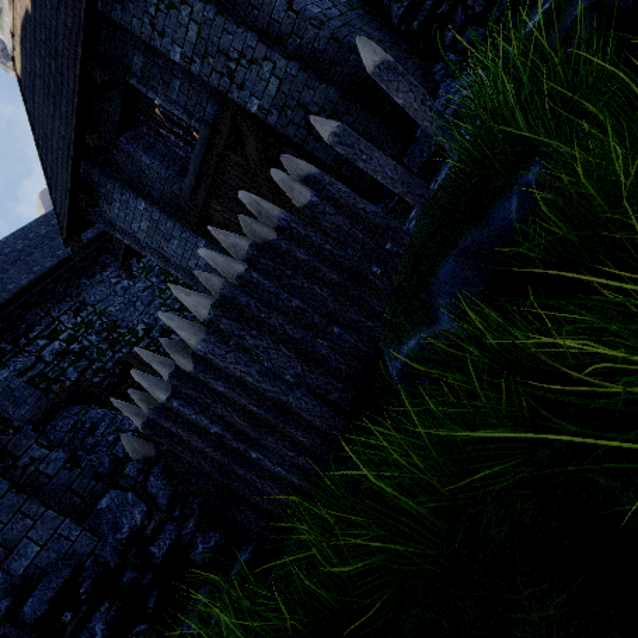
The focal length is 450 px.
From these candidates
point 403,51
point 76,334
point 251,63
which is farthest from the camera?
point 76,334

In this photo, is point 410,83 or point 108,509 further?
point 410,83

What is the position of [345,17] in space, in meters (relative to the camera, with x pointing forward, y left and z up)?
(7.76, -0.37, 4.80)

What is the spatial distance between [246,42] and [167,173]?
2.96 meters

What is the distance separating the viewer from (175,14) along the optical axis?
720 cm

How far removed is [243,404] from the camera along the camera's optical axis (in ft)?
13.9

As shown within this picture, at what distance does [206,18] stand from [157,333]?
52.1 ft

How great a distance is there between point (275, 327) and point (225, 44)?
17.7 ft

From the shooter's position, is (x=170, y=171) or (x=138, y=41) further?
(x=170, y=171)

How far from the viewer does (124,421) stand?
32.9 ft

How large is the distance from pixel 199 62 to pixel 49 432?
26.6 ft

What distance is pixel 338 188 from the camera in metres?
4.84

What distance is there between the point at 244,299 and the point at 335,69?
4.81 meters

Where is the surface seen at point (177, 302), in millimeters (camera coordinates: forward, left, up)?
(22653, 7374, 805)

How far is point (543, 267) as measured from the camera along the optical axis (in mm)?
2660

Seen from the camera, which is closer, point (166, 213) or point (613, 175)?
point (613, 175)

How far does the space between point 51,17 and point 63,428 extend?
26.6ft

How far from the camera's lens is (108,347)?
62.6ft

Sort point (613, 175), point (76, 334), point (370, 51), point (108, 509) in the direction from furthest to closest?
1. point (76, 334)
2. point (370, 51)
3. point (108, 509)
4. point (613, 175)

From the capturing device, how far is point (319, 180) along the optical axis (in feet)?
15.8

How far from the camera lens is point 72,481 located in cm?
410

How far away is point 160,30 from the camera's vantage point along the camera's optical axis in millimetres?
7388

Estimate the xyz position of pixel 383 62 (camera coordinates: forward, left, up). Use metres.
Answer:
(4.95, -0.63, 2.60)
